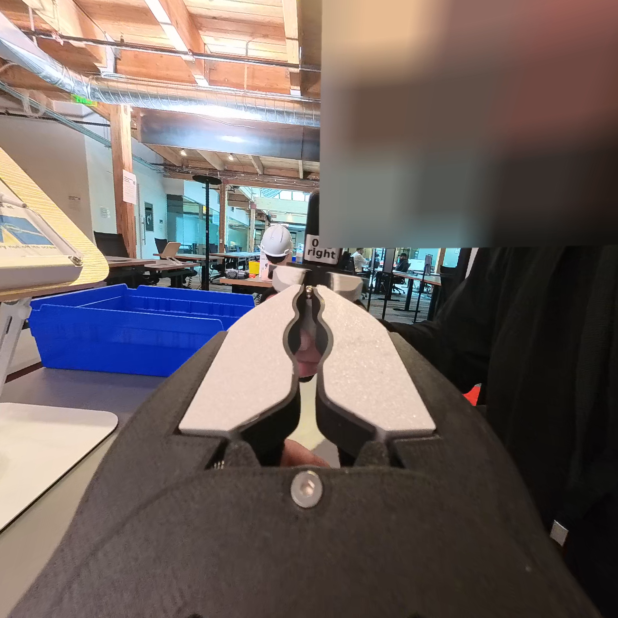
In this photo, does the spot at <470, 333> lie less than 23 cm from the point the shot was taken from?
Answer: no
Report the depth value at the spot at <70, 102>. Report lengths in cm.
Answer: About 442.1 cm.
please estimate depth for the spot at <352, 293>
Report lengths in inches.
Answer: That's 7.1 in.
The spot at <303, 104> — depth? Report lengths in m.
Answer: 3.314 m.
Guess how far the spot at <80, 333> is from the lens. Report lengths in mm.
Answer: Close to 368 mm.
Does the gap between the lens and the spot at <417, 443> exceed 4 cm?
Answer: yes
